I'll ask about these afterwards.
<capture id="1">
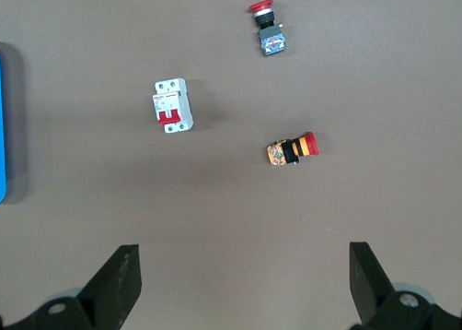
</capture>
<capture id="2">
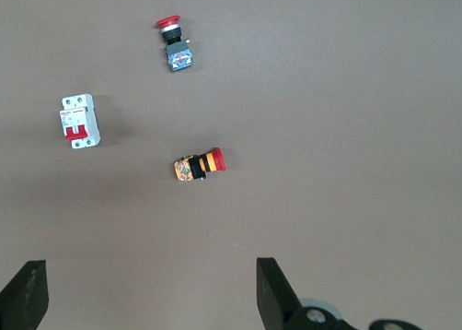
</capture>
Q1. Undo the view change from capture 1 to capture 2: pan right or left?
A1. left

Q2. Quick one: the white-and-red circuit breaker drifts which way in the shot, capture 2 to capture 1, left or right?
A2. right

